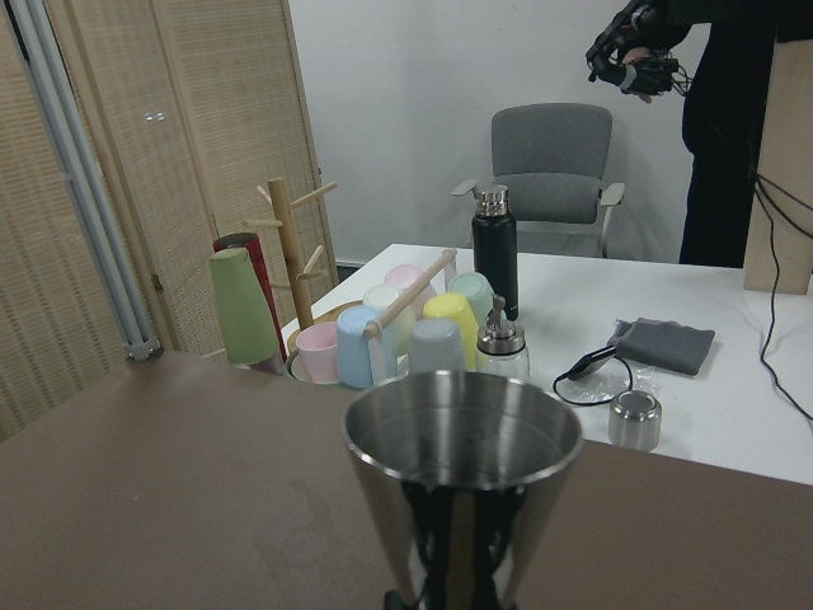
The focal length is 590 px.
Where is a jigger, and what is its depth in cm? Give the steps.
Pixel: (480, 514)
Edge pixels: (363, 490), (559, 490)
Apparent size = 559 - 363 = 196 px
Physical size ≈ 7.6 cm
Distance from the camera = focal length × physical size / apparent size = 590 × 7.6 / 196 = 22.9 cm
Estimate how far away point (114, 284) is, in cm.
73.4
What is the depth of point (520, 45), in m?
2.236
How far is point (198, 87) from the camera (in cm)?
157.0
